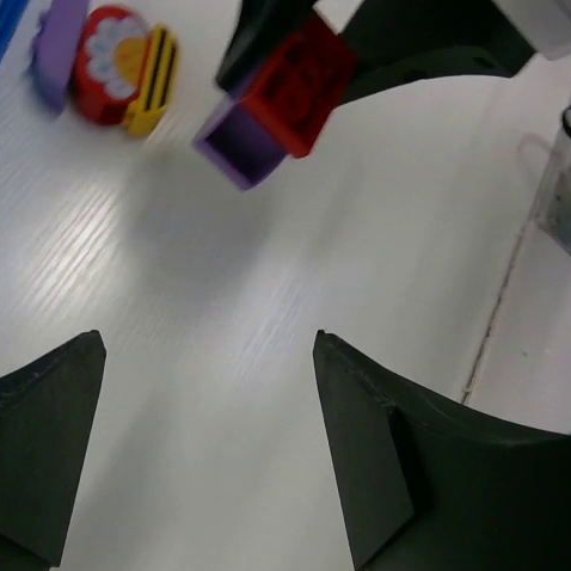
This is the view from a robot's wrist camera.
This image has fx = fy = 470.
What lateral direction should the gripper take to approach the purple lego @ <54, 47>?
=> left
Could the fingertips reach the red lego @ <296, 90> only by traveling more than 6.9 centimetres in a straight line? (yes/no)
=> yes
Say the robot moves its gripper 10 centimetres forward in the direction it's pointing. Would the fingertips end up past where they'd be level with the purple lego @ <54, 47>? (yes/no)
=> no
